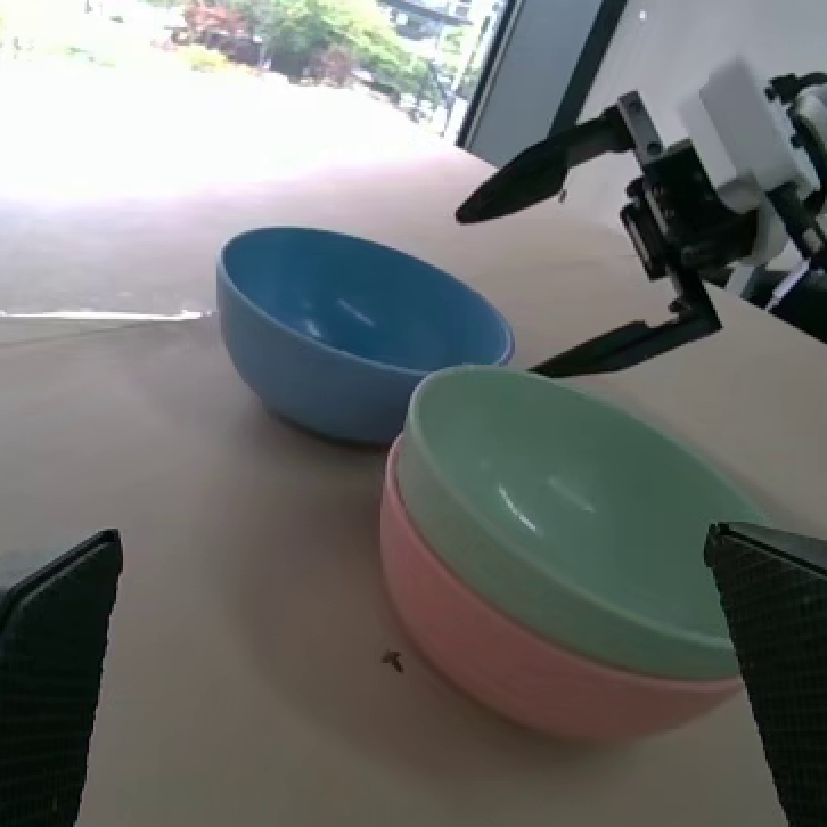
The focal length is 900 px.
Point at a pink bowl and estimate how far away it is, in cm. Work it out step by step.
Position in the image: (534, 680)
Edges: (381, 532), (666, 728)
Apparent size = √((666 − 381)² + (728 − 532)²) = 346 px
Physical size ≈ 9.6 cm
Distance = focal length × physical size ÷ apparent size = 900 × 9.6 ÷ 346 = 25.0 cm
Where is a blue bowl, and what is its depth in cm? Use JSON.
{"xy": [338, 320], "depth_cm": 44.8}
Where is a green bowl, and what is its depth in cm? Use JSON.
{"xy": [554, 502], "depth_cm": 34.6}
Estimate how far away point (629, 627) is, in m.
0.22
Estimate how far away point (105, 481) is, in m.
0.32
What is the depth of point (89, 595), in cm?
9.1
